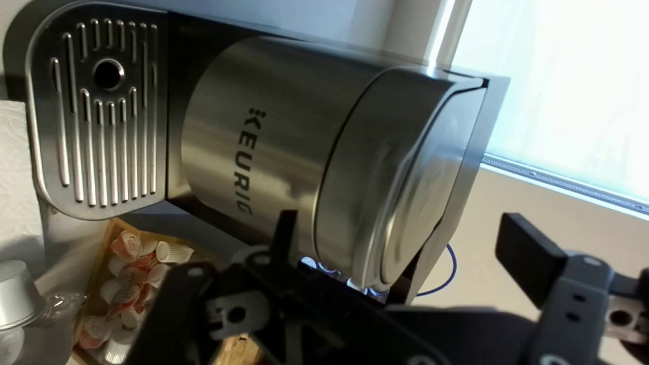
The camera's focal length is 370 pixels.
Operator: Estimate the distance between the camera and point (x=82, y=215). Use centimetres. Leave out the unit.
Robot: 34.6
Operator: Is point (x=273, y=115) more than 7.4 cm from where the picture was taken? Write 1 for yes and 0 for no.
Robot: 1
Operator: Taking 42 cm as the threshold, is point (x=239, y=68) beyond it from the camera? Write 1 for yes and 0 for no.
Robot: 0
Operator: Okay, point (x=539, y=338) versus point (x=308, y=30): which one's closer to the camera?
Robot: point (x=539, y=338)
Operator: how far apart point (x=308, y=30) and point (x=82, y=215)
Use centimetres. Leave out the unit.
Robot: 44.2
